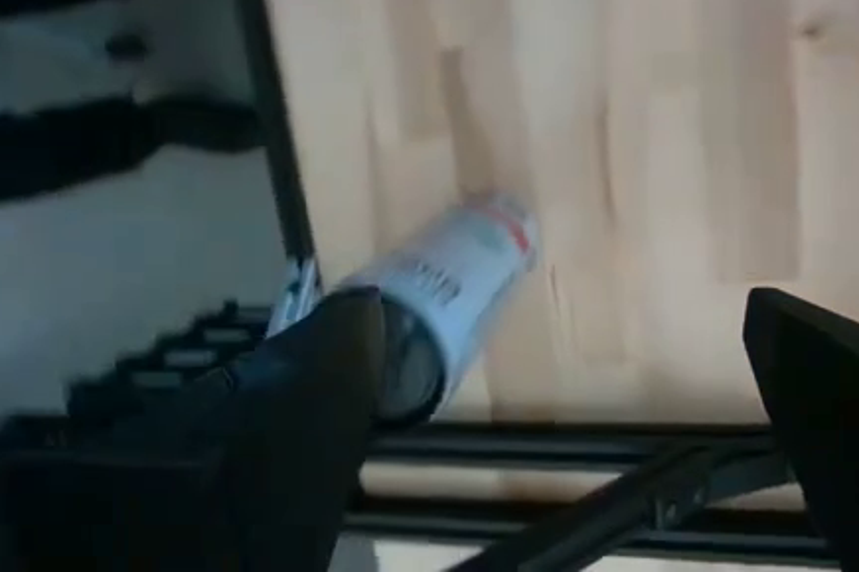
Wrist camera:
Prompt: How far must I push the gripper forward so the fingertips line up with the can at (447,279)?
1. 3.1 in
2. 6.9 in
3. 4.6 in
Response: 3

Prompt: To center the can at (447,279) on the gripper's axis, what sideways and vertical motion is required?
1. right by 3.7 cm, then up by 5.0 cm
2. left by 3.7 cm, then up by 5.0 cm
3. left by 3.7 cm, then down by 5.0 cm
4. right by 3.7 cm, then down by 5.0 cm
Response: 3

